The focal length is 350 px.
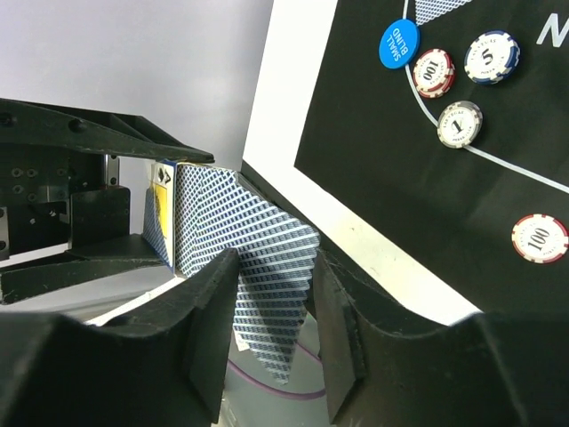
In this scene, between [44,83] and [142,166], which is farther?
[142,166]

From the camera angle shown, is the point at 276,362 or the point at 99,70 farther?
the point at 99,70

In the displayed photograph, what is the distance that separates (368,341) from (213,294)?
0.153 ft

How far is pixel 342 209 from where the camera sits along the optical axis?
0.474 m

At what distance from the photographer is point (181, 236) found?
0.650 feet

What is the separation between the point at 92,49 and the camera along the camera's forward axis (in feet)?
1.701

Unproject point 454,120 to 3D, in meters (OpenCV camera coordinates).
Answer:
(0.160, -0.085, 0.323)

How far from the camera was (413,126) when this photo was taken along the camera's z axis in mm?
375

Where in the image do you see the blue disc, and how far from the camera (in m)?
(397,42), 0.378 m

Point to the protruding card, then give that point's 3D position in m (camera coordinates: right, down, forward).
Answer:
(271, 285), at (-0.005, 0.030, 0.145)

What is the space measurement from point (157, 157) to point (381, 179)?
0.909 feet

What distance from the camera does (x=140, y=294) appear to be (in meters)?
0.731

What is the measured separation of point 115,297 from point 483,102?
70.7 centimetres

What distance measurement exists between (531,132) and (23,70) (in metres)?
0.621

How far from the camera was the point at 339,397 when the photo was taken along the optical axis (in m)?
0.085

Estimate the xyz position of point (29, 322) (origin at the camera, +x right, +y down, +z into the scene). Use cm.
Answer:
(-2.4, 1.1, 3.3)

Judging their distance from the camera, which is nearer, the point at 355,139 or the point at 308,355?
the point at 355,139

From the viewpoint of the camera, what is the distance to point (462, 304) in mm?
342

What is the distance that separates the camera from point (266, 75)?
0.609 metres
